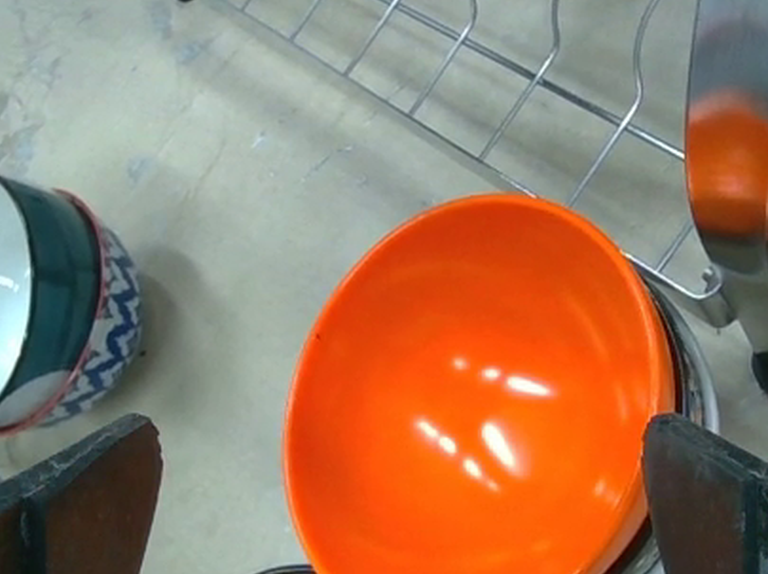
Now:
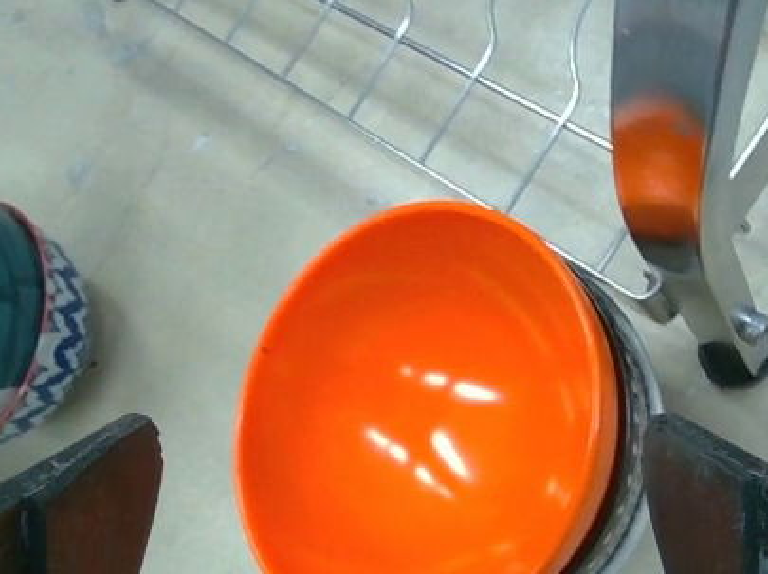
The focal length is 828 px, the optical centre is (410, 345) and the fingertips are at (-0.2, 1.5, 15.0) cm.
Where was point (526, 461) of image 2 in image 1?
[576, 459]
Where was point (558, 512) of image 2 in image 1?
[606, 512]
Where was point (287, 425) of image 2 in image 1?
[337, 413]
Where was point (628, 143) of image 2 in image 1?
[702, 137]
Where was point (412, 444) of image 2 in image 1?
[462, 436]
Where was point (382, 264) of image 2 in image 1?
[440, 255]
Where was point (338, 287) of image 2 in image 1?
[395, 276]
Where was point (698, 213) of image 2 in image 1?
out of view
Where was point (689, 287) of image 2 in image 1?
[752, 289]
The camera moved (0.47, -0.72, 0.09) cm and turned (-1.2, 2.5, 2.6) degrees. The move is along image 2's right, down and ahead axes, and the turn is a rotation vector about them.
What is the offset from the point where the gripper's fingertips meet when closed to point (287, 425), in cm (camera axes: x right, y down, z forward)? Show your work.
In image 1: (337, 413)
Lens distortion: small
Without the rotation = (337, 413) rotated by (1.2, -2.5, -2.6) degrees = (303, 400)
Disparity in y = 400 - 425 = -25 px
Pixels from centre = 400 - 345 = 55 px
Depth = (focal length * move down - pixels from centre * move ahead) / disparity = (828 * (-0.72) - 55 * 0.09) / (-25) = (-596.16 - 4.95) / (-25) = -601.11 / (-25) = 24.0 cm
Right of the camera = (x - centre x) * depth / focal length = (287 - 410) * 24.0 / 828 = -3.6 cm
Down from the camera = (y - centre y) * depth / focal length = (425 - 345) * 24.0 / 828 = 2.3 cm
From the fingertips = (right, down, depth) - fingertips = (-3.6, 2.3, 24.0) - (-0.2, 1.5, 15.0) = (-3.4, 0.8, 9.0) cm
Between the fingers? no
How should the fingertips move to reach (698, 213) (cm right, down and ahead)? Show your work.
In image 1: out of view, so can't triangulate
Depth: about 14.2 cm
Right of the camera = (x - centre x) * depth / focal length = (698 - 410) * 14.2 / 828 = 4.9 cm
Down from the camera = (y - centre y) * depth / focal length = (213 - 345) * 14.2 / 828 = -2.3 cm
From the fingertips = (right, down, depth) - fingertips = (4.9, -2.3, 14.2) - (-0.2, 1.5, 15.0) = (5.1, -3.8, -0.8) cm
Between the fingers? no
